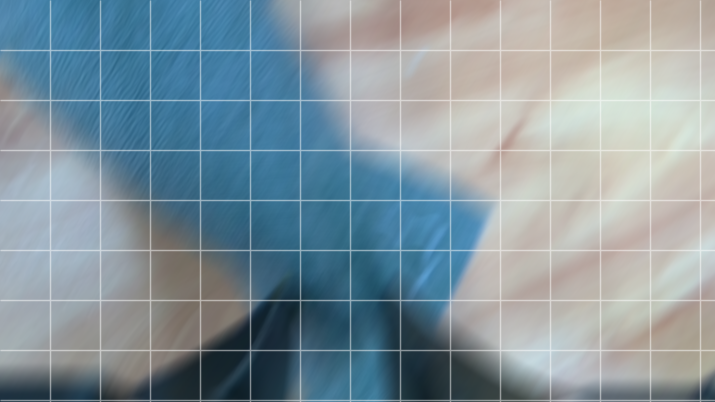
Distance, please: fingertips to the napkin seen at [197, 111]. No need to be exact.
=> 7 centimeters
